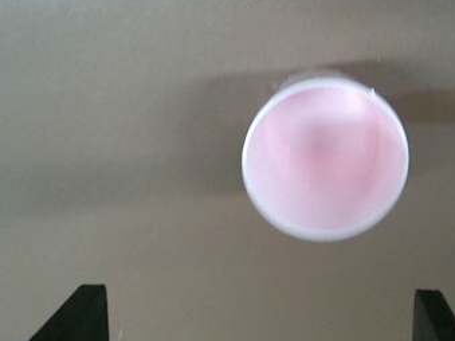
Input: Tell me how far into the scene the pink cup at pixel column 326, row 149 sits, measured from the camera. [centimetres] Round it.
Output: 32
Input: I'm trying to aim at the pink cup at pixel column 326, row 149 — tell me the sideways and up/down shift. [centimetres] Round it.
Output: right: 3; up: 3
